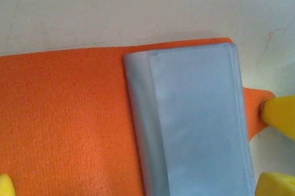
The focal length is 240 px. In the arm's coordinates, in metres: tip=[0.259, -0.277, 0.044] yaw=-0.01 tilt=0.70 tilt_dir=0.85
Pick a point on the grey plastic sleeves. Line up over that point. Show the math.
Grey plastic sleeves: pixel (194, 145)
Spot straight below the gripper: (107, 171)
Error right in the image ≈ 0.045 m
Error up in the image ≈ 0.010 m
Image right, in the arm's axes = (cos(yaw), sin(yaw)) = (cos(-0.01), sin(-0.01)) = (1.000, -0.010)
Image up, in the arm's axes = (-sin(yaw), cos(yaw)) = (0.010, 1.000)
Move = error right · image right + error up · image up = 0.045 · (1.000, -0.010) + 0.010 · (0.010, 1.000) = (0.045, 0.010) m
Goal = tip + move = (0.259, -0.277) + (0.045, 0.010) = (0.304, -0.267) m
Length of the move = √(0.045² + 0.010²) = 0.046 m
Lined up already (within 0.02 m)? 0.046 ≥ 0.02, so no
